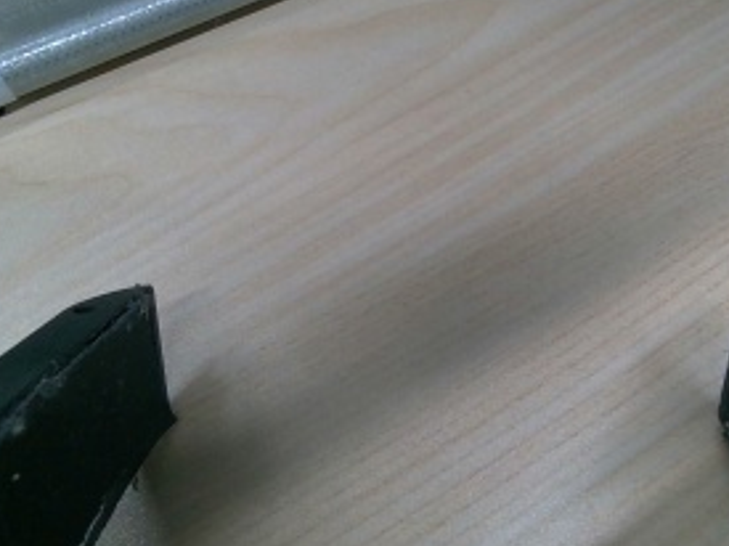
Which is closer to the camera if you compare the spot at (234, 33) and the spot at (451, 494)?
the spot at (451, 494)

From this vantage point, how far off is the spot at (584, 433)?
9.7 centimeters

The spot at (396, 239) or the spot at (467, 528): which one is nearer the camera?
the spot at (467, 528)

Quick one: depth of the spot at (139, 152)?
12.6 centimeters

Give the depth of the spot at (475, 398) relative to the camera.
10.1 centimeters

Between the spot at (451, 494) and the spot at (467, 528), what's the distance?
0.6 centimeters

